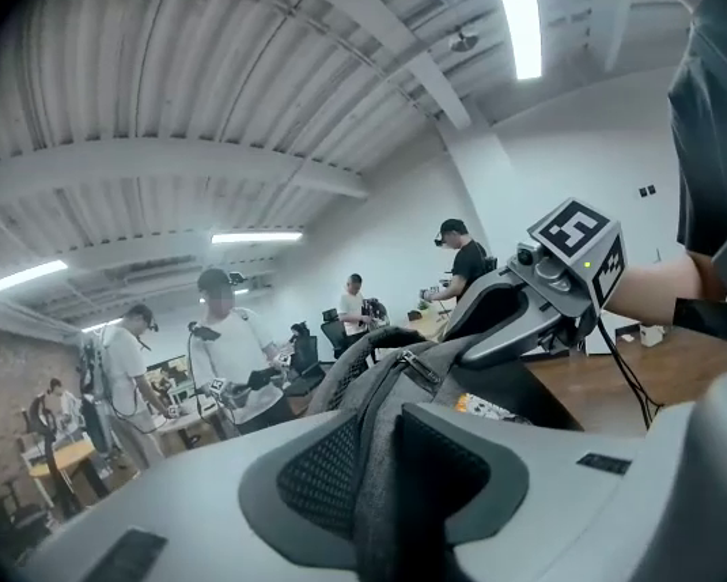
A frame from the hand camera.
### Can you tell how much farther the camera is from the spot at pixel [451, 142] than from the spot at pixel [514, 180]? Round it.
About 1 ft.

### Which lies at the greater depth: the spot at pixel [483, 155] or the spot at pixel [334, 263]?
The spot at pixel [334, 263] is further.

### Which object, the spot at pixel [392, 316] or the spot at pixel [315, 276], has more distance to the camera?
Farther: the spot at pixel [315, 276]

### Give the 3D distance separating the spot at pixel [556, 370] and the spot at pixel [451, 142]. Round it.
The distance is about 9 ft.

